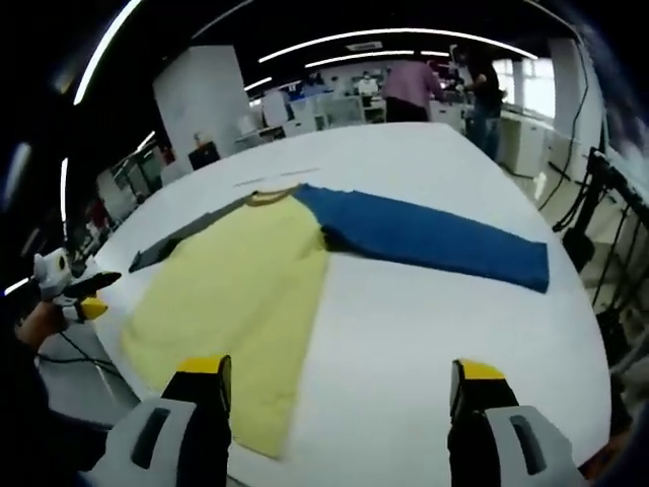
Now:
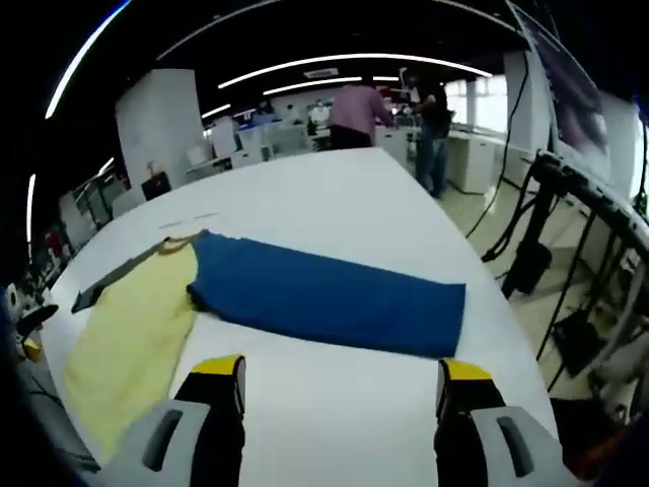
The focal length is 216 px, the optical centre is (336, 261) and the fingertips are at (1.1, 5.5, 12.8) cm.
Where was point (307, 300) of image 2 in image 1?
[433, 242]
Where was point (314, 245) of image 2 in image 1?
[416, 200]
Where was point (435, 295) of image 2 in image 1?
[525, 249]
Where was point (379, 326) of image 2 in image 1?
[492, 265]
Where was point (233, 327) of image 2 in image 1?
[376, 263]
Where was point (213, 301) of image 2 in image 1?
[356, 239]
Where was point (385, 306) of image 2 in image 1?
[493, 252]
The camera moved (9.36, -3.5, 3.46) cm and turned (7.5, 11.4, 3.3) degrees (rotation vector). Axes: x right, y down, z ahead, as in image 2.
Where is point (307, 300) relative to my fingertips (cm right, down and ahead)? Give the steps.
Match in image 1: (433, 242)
Lens distortion: too large to triangulate
Depth by eye ≈ 22.0 cm
Right of the camera = (x - centre x) × depth / focal length = (307 - 336) × 22.0 / 216 = -3.0 cm
Down from the camera = (y - centre y) × depth / focal length = (300 - 261) × 22.0 / 216 = 4.0 cm
Offset = (right, down, depth) - fingertips = (-3.0, 4.0, 22.0) - (1.1, 5.5, 12.8) = (-4.1, -1.5, 9.2) cm
If I closed now, would that point be between the fingertips? no
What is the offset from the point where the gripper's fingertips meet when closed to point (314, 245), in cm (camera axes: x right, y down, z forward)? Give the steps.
Match in image 1: (416, 200)
Lens distortion: too large to triangulate
Depth by eye ≈ 30.6 cm
Right of the camera = (x - centre x) × depth / focal length = (314 - 336) × 30.6 / 216 = -3.1 cm
Down from the camera = (y - centre y) × depth / focal length = (245 - 261) × 30.6 / 216 = -2.3 cm
Offset = (right, down, depth) - fingertips = (-3.1, -2.3, 30.6) - (1.1, 5.5, 12.8) = (-4.2, -7.8, 17.8) cm
If I closed now, would that point be between the fingertips? no
